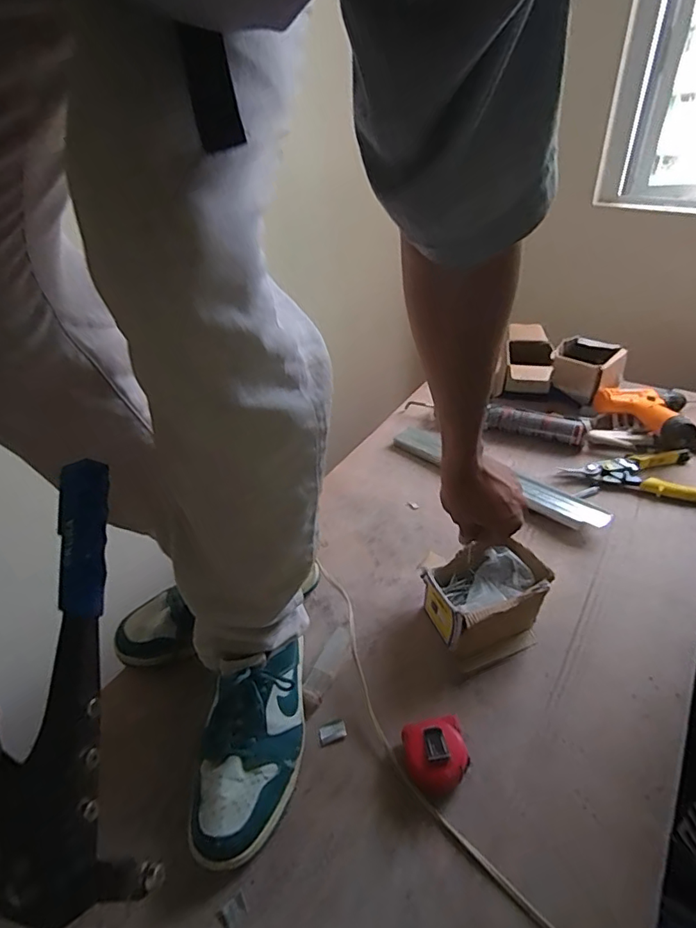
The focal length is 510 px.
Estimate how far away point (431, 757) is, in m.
0.505
